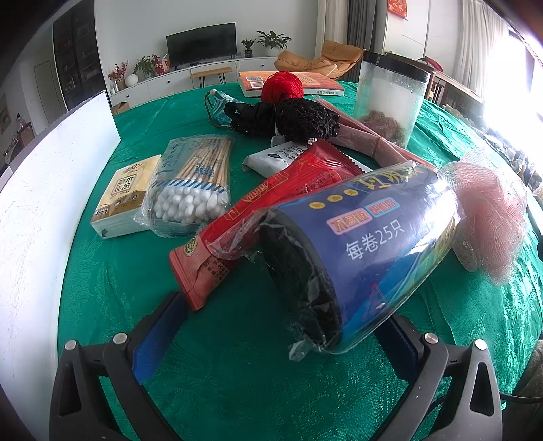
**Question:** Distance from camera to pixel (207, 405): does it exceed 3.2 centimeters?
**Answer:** Yes.

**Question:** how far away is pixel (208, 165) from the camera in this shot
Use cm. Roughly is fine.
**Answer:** 16 centimeters.

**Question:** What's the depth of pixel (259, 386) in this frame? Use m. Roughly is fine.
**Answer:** 0.09 meters.

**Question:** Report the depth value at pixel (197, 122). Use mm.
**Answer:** 268 millimeters.

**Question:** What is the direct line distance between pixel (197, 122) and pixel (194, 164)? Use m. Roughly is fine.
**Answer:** 0.16 meters.

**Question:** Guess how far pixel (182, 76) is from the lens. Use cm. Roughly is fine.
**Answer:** 187 centimeters.

